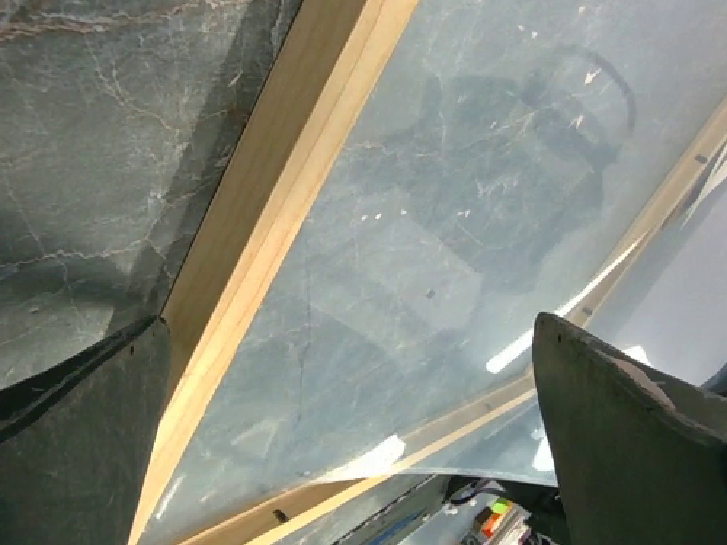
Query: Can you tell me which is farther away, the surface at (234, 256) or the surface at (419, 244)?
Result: That's the surface at (419, 244).
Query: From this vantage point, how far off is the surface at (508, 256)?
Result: Somewhere near 12.7 in.
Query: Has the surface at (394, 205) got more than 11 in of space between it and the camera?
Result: nope
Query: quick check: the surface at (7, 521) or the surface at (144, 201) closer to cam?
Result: The surface at (7, 521) sits closer.
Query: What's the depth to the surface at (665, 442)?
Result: 3.4 in or so.
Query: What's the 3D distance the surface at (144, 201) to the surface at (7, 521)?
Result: About 2.7 in.
